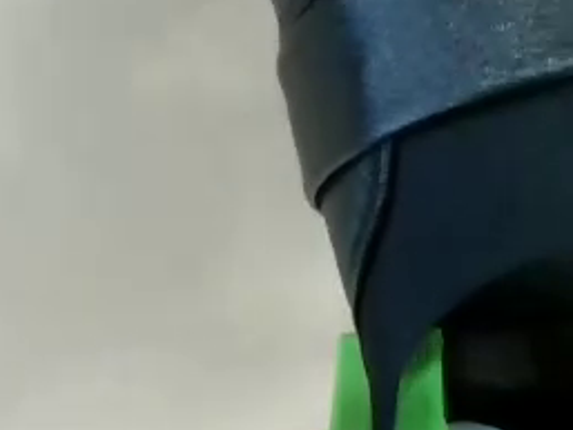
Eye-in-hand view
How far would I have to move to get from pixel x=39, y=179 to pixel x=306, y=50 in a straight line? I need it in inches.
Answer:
Roughly 7.9 inches.
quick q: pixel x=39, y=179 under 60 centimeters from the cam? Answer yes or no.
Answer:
Yes
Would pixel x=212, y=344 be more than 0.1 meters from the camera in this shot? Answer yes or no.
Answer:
Yes
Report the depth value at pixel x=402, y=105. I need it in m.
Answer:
0.093 meters, roughly.
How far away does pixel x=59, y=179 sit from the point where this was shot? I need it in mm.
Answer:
Close to 282 millimeters.
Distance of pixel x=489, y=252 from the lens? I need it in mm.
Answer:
94 millimeters.
